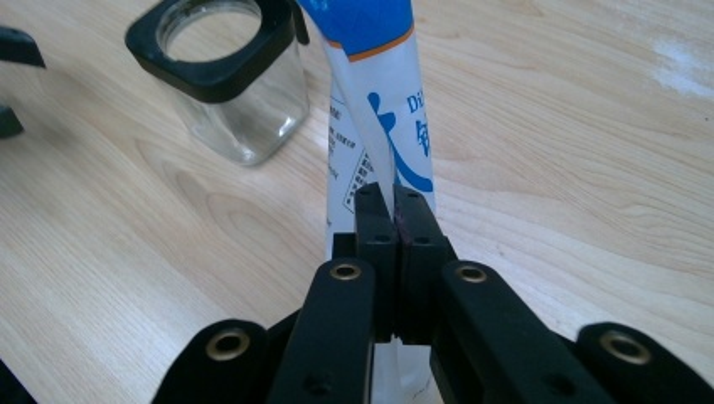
So how much further back is pixel column 467, row 128 than pixel column 642, row 260, then (mm)? Tell me briefly.

Pixel column 467, row 128 sits 45 mm further back.

please estimate depth for pixel column 581, row 184
Answer in mm. Tell me briefly.

I'd estimate 236 mm.

What is the depth separation between pixel column 689, row 236 and pixel column 639, row 76, the farther of the two (mm)? Tell me briefly.

My estimate is 56 mm.

From the camera, how far is pixel column 602, row 236 (mm)? Tell me briefly.

The depth is 220 mm.

How far into the scene is pixel column 312, row 152, counting from the camera (mm)? Tell me briefly.

Looks like 254 mm.

